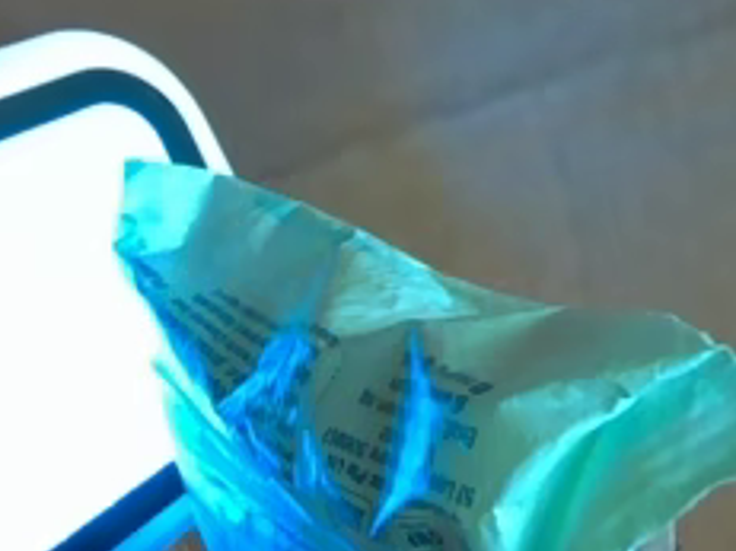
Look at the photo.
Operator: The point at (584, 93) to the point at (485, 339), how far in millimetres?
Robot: 132
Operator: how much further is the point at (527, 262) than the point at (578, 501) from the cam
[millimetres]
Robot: 153
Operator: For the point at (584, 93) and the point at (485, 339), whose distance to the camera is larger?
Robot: point at (584, 93)
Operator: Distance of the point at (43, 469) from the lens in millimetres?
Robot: 172
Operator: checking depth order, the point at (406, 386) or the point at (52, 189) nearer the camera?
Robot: point at (406, 386)
